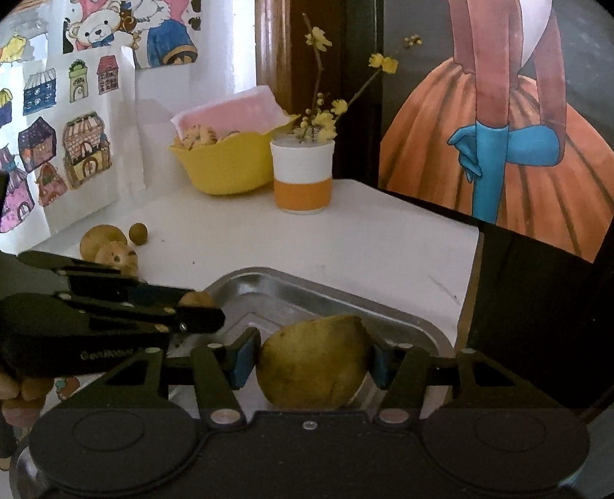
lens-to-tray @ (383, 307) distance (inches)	8
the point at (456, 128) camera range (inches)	20
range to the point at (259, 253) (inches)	12
